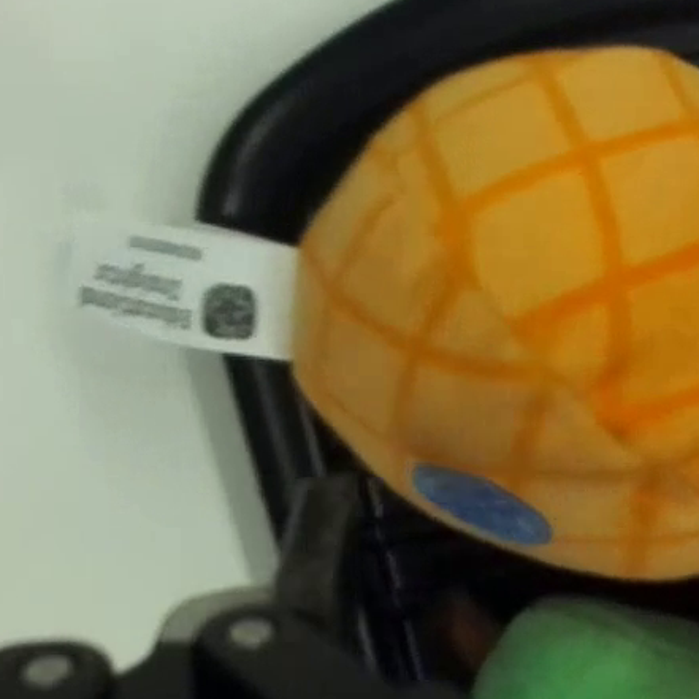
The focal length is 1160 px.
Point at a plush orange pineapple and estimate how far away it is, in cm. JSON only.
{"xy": [599, 360], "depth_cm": 14.8}
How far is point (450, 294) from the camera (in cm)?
15.0
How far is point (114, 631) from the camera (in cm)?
25.9
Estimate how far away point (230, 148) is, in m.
0.200
